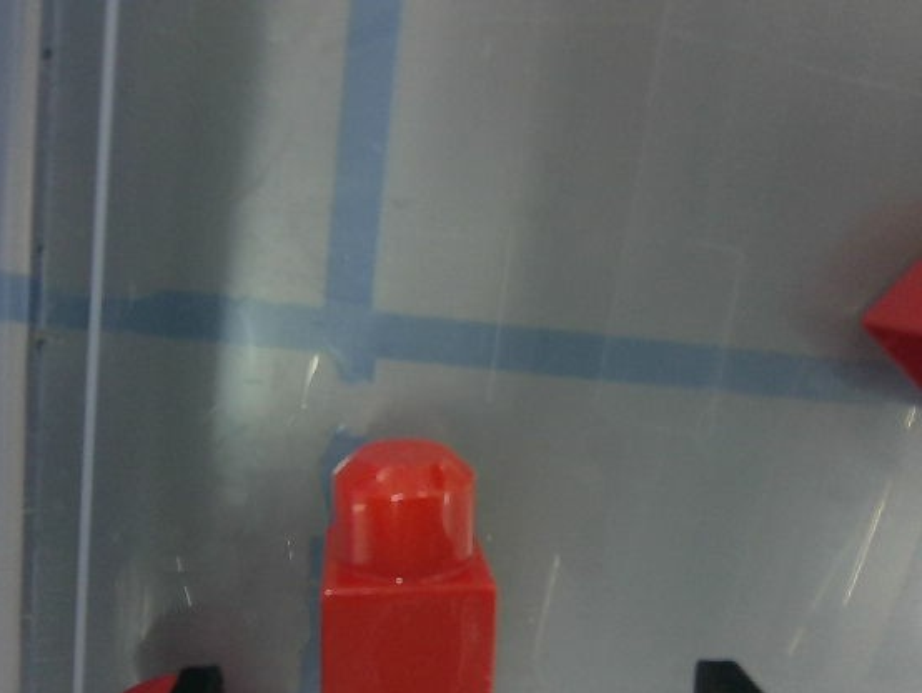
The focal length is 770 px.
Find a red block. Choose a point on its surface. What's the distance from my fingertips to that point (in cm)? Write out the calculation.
Where the fingertips would meet: at (453, 679), depth ≈ 16.0 cm
Red block: at (406, 668), depth ≈ 13.3 cm
Ahead = object depth - fingertip depth = 13.3 - 16.0 = -2.7 cm
Right of the fingertips ≈ -1.0 cm
Down from the fingertips ≈ -1.2 cm
Total distance = √(ahead² + right² + down²) = √((-2.7)² + (-1.0)² + (-1.2)²) = 3.1 cm
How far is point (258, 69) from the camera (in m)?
0.14
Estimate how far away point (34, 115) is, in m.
0.14
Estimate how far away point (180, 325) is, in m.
0.16
